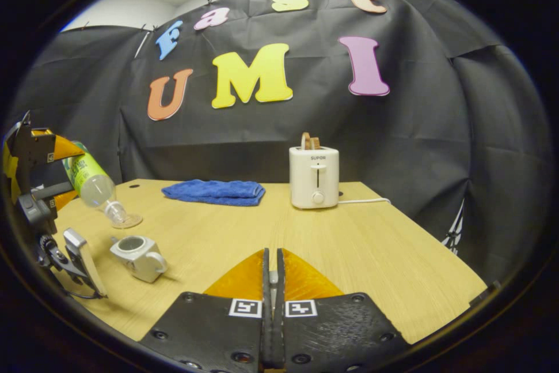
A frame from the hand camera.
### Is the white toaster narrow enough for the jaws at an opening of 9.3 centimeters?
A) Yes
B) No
B

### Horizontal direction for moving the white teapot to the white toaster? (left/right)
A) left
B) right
B

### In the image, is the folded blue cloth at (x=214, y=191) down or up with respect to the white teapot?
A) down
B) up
B

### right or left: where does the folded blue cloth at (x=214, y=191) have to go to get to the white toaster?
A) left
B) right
B

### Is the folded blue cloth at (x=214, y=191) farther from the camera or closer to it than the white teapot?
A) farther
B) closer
A

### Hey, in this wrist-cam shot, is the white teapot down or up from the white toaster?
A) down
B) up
A

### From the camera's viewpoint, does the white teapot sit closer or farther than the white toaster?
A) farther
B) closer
B

